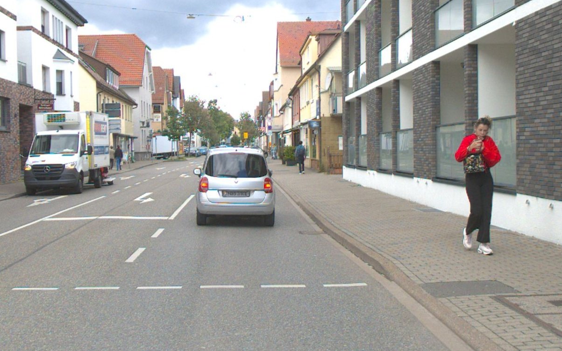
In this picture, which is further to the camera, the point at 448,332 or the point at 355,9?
the point at 355,9

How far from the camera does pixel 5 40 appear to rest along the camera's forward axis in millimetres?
32353

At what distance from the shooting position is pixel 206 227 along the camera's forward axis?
15.2m

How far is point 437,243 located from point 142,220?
7.40m

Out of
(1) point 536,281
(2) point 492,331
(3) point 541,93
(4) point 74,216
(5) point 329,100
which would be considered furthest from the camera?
(5) point 329,100

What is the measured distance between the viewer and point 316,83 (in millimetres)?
45212

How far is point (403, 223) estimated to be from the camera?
14.4 metres

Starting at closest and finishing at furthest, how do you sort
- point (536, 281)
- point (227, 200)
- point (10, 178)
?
point (536, 281)
point (227, 200)
point (10, 178)

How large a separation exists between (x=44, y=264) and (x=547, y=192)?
24.2 ft

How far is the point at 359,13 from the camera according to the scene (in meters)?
28.8

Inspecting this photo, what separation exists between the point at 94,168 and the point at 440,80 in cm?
1548

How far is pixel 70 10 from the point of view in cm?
4427

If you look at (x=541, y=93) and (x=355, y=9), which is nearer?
(x=541, y=93)

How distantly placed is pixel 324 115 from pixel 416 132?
2245cm

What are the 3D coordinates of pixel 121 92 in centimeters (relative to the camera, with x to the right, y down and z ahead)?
(-1521, -753, 7114)

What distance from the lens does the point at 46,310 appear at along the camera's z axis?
7098 millimetres

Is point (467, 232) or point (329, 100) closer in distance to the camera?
point (467, 232)

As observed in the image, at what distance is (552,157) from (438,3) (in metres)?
7.96

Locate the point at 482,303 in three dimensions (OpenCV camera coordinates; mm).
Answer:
(1877, 1139, 7196)

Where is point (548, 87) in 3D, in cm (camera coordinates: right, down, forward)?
(394, -125, 1137)

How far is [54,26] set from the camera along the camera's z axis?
4187cm

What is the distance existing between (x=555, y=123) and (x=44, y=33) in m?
34.5

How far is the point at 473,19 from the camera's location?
15.2 meters
